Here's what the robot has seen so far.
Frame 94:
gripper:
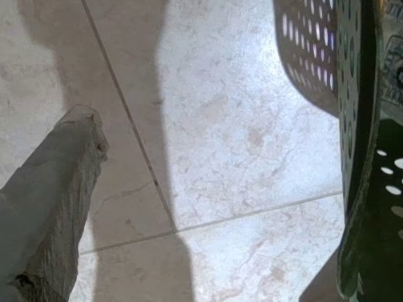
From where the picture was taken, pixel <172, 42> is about four hundred ninety-five millimetres away.
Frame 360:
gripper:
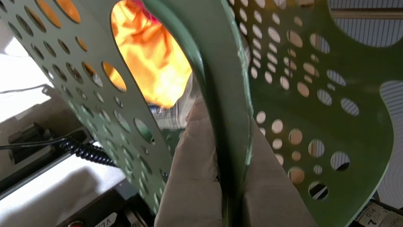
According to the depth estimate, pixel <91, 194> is four hundred fourteen millimetres from the camera.
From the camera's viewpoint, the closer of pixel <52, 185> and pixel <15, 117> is pixel <52, 185>.
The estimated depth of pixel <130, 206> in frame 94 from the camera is five hundred sixty-nine millimetres.
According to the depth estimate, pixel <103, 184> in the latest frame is four hundred nineteen millimetres from the camera.
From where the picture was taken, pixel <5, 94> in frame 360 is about five hundred forty-eight millimetres away.
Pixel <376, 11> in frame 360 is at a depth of six hundred ninety millimetres.
